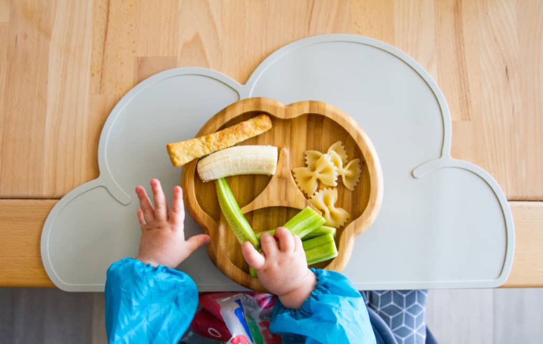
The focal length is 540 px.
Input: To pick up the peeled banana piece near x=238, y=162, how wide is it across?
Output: 2.7 cm.
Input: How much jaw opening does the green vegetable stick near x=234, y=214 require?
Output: 1.6 cm.
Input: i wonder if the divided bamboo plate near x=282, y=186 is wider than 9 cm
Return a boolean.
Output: True
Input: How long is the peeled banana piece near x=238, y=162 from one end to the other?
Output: 7.8 cm.
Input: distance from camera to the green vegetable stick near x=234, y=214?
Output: 51.3 cm.
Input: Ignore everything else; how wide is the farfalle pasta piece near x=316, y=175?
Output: 3.2 cm.
